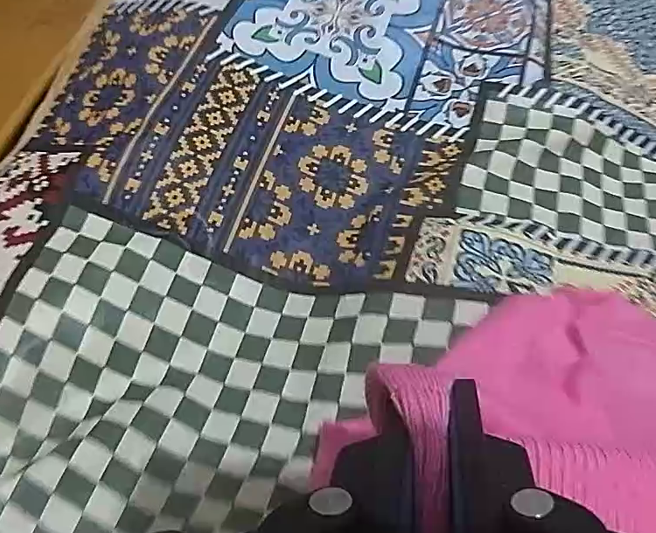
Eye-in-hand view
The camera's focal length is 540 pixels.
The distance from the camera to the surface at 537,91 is 31.4 centimetres.
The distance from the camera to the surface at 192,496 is 20.6 centimetres.
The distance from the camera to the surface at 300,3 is 34.4 centimetres.
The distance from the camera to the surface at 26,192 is 26.5 centimetres.
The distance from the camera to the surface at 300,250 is 29.2 centimetres.
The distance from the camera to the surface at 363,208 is 30.5 centimetres.
